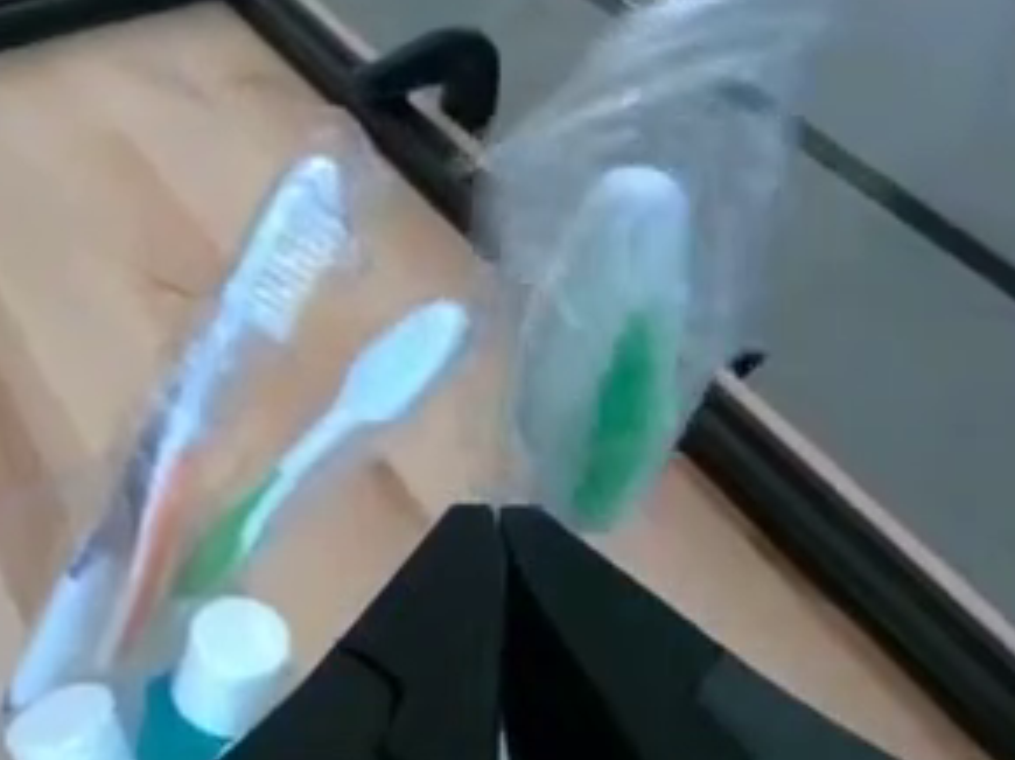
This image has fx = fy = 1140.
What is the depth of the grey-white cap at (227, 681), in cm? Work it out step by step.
Actual size ≈ 2.9 cm
Edge pixels: (211, 733), (253, 600)
Size in pixels = √((253 - 211)² + (733 - 600)²) = 139 px
Distance = focal length × actual size / size in pixels = 1140 × 2.9 / 139 = 23.8 cm
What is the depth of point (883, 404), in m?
1.669
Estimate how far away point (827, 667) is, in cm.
35.6
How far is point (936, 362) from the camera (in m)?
1.737
